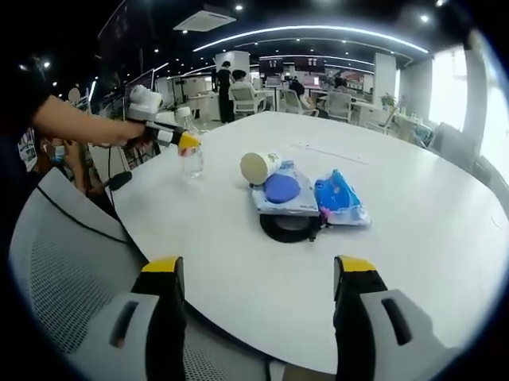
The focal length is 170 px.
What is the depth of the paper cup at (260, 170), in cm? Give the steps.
Actual size ≈ 6.6 cm
Edges: (260, 152), (260, 183)
Size in the image = 183 − 152 = 31 px
Depth = focal length × actual size ÷ size in the image = 170 × 6.6 ÷ 31 = 36.2 cm
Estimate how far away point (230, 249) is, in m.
0.255
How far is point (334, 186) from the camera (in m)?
0.339
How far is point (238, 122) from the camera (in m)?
0.923
